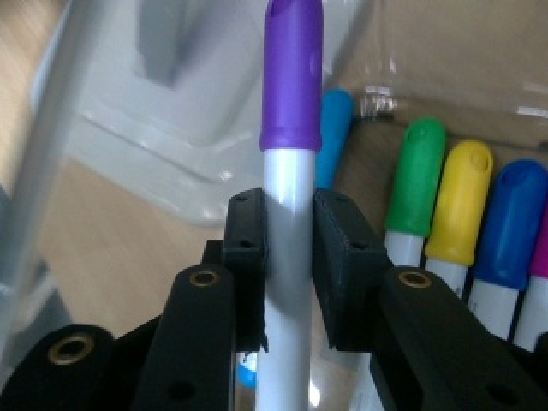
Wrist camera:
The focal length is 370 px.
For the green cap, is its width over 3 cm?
no
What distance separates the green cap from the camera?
approx. 14.6 cm
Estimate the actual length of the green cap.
approx. 4.6 cm
